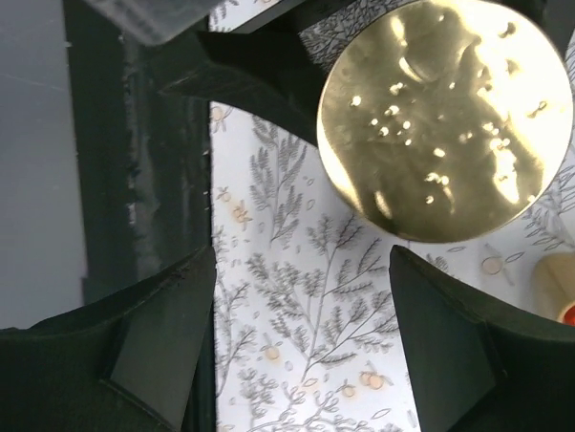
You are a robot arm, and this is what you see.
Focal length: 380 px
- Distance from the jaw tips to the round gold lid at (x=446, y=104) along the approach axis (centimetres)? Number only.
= 2.3
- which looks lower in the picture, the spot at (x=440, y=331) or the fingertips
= the spot at (x=440, y=331)
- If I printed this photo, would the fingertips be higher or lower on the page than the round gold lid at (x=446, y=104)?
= lower
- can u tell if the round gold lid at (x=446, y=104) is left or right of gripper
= right
